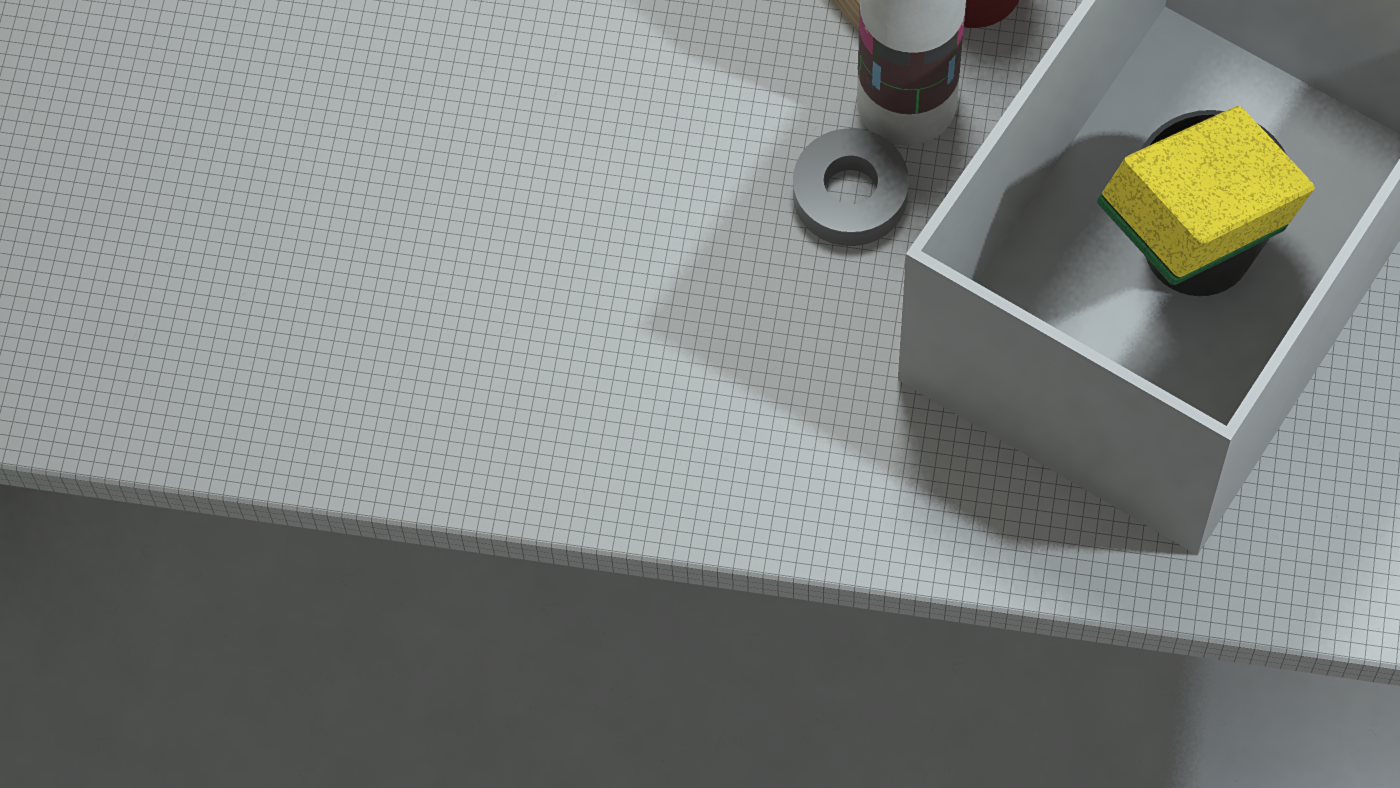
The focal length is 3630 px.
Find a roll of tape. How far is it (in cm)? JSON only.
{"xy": [859, 158], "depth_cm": 214.0}
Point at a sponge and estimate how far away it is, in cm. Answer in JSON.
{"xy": [1205, 194], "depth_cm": 197.1}
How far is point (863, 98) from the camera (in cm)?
214.2
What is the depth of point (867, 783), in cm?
264.2
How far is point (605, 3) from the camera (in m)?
2.21
